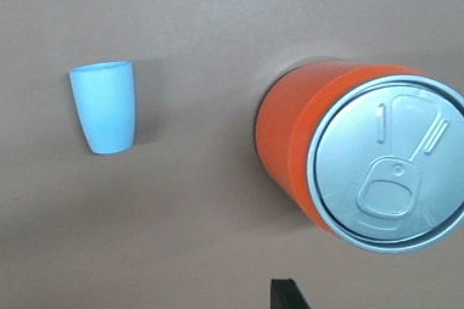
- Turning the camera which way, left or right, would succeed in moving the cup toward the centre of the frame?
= left
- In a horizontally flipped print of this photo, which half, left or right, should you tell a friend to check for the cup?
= right
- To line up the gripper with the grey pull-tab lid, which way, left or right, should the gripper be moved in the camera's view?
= right
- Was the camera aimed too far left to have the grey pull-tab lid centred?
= yes
